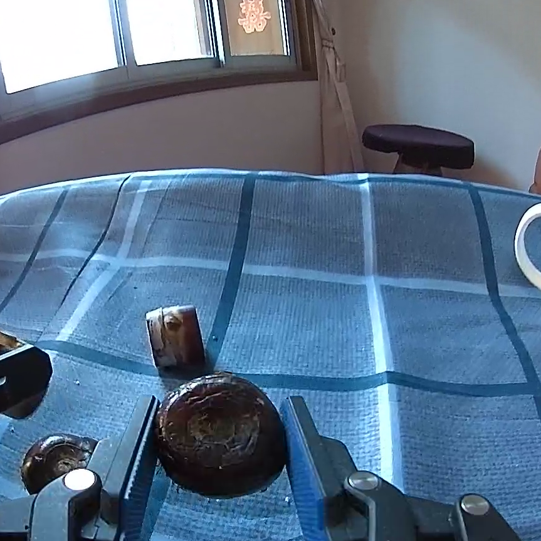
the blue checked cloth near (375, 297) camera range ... 0.26 m.
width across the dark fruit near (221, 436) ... 0.04 m.
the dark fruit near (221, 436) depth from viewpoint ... 0.10 m.
